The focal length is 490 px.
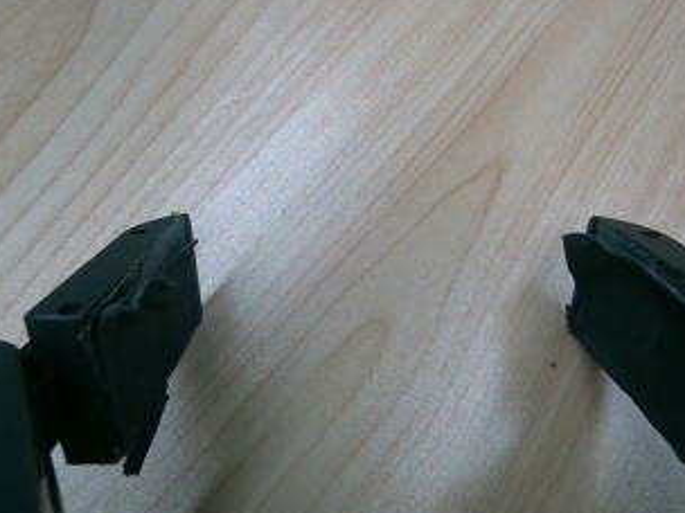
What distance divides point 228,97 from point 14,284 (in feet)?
0.21

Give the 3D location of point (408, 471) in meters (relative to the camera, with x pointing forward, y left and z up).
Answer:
(0.088, -0.012, -0.039)

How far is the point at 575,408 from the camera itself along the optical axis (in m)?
0.09

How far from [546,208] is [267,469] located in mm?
81

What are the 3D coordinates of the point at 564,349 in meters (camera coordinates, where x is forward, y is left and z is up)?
(0.097, -0.044, -0.019)

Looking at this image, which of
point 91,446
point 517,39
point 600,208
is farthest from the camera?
point 517,39

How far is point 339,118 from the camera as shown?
0.12m

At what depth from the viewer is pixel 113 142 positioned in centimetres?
12.0

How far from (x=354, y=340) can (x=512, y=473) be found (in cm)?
3.8

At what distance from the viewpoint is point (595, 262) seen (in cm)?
8.2

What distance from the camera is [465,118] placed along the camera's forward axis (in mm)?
122

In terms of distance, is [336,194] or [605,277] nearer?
[605,277]

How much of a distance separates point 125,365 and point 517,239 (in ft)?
0.27

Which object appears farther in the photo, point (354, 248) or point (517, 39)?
point (517, 39)

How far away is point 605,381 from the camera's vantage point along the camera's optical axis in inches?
3.70

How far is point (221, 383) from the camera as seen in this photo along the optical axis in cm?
9.6

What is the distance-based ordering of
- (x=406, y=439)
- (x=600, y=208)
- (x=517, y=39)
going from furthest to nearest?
1. (x=517, y=39)
2. (x=600, y=208)
3. (x=406, y=439)

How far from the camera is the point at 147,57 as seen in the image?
13.2 cm

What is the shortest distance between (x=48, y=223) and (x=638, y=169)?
0.14 meters

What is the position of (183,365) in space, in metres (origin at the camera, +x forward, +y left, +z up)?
(0.097, 0.031, -0.022)

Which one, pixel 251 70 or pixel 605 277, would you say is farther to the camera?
pixel 251 70

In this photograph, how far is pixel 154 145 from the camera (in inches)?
4.70

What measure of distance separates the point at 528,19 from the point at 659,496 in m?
0.12
